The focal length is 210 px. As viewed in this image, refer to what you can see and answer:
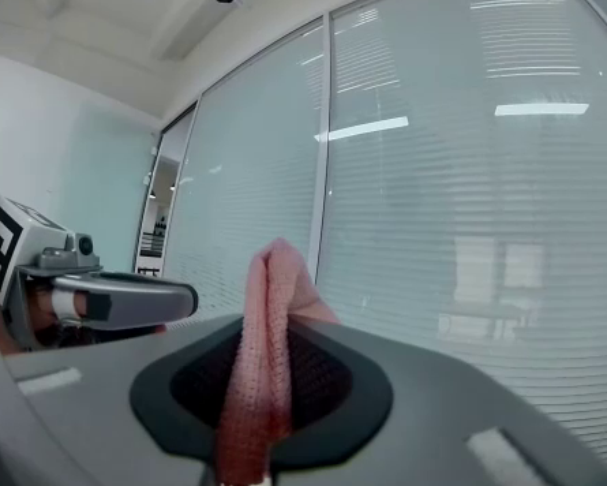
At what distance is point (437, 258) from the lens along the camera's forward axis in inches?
18.26

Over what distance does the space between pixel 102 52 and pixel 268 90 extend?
2514mm

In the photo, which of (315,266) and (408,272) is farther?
(315,266)

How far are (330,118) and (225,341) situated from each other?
0.743 metres

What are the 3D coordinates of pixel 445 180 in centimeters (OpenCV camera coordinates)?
(35.5, -14.1, 45.8)

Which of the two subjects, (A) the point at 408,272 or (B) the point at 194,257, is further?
(B) the point at 194,257

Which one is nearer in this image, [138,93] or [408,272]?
[408,272]

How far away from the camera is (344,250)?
23.08 inches

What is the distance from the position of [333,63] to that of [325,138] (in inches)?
13.98

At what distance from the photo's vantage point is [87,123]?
1183 millimetres

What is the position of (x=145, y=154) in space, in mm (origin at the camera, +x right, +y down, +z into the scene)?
(-1733, -944, 1735)

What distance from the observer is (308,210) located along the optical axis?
663 mm

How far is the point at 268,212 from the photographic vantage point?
75.8 cm

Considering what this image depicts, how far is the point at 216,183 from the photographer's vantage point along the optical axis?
0.972 meters

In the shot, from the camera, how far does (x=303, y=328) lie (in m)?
0.095

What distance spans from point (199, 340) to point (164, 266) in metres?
1.477

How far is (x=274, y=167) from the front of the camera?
760mm
